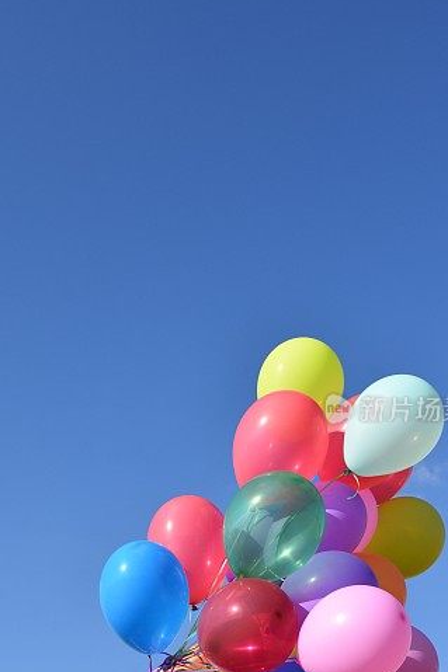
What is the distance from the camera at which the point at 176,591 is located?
4823 millimetres

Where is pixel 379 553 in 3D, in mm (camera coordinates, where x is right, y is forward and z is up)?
(789, 5424, -1101)

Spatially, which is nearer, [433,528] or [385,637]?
[385,637]

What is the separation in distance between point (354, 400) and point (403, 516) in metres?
0.66

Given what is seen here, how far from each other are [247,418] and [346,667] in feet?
4.28

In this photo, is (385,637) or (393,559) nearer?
(385,637)

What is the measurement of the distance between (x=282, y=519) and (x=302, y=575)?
1.15ft

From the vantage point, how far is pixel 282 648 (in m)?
4.44

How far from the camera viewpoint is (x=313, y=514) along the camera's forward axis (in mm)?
4666

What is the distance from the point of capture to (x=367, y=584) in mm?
4773

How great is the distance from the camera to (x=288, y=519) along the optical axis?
4.61m

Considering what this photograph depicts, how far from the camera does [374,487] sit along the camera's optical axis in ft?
17.6

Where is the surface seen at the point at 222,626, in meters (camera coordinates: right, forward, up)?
(0.00, 4.41, -1.21)

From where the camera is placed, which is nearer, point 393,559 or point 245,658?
point 245,658

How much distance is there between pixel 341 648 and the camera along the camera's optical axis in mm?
4300

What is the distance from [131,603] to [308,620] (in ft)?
2.68

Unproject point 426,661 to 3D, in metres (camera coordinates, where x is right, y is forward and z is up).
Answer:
(0.95, 4.98, -1.52)

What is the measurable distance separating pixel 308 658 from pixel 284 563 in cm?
46

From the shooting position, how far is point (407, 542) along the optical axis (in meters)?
5.40

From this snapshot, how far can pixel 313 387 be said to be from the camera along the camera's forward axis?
211 inches

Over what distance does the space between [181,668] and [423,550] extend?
1422 mm
